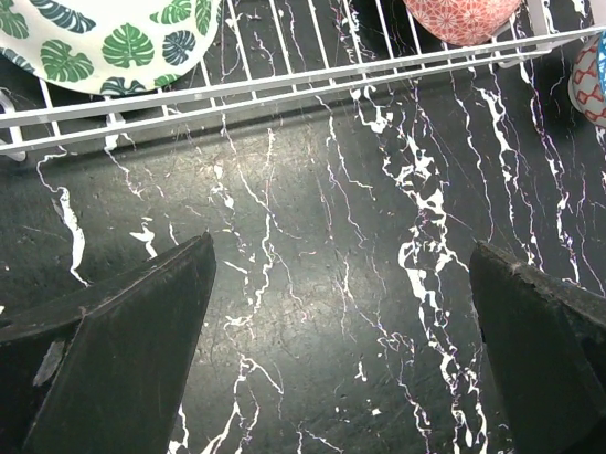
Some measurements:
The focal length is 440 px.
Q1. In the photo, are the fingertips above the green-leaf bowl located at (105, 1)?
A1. No.

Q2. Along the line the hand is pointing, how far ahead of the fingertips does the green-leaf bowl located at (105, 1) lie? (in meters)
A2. About 0.10 meters.

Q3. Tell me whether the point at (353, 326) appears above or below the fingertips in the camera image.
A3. The point at (353, 326) appears below the fingertips in the camera image.

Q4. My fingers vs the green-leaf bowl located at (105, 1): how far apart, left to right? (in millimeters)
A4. My estimate is 102 millimeters left.

